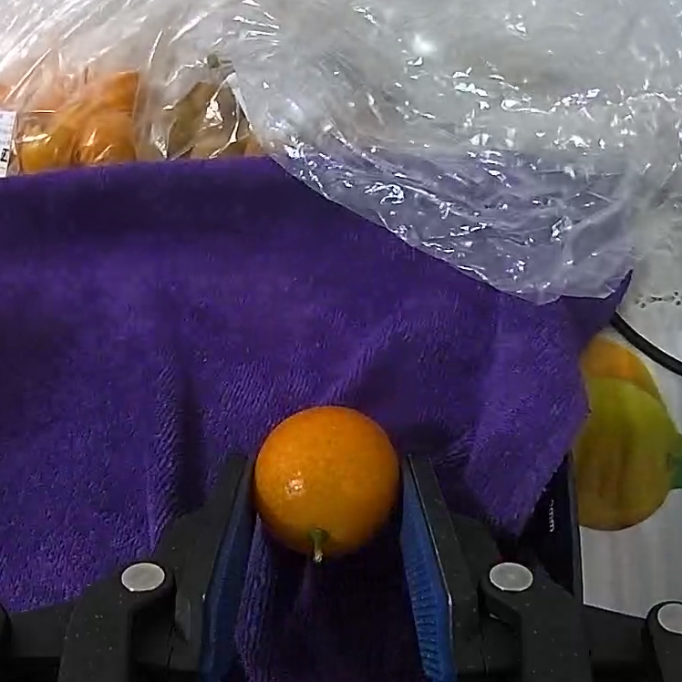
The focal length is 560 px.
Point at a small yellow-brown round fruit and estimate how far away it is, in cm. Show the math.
Location: (327, 474)
Edge pixels: (288, 545), (363, 414)
Size in pixels = sqrt((363 - 288)^2 + (545 - 414)^2) = 151 px
True size: about 3.1 cm
Distance from the camera = focal length * true size / size in pixels = 560 * 3.1 / 151 = 11.5 cm
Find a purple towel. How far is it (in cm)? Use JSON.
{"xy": [49, 359], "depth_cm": 17.8}
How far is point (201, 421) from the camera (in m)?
0.15
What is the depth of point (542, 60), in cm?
15.5
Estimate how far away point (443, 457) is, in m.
0.13
